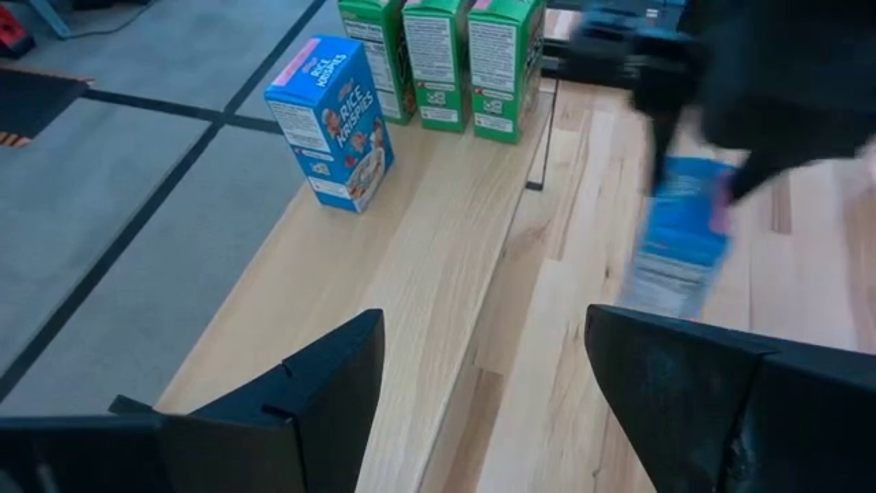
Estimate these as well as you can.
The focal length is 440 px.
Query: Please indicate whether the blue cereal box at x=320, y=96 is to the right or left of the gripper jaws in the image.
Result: left
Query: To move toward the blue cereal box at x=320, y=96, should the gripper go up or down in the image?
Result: up
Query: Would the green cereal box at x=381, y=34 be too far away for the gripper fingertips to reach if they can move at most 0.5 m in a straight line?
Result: no
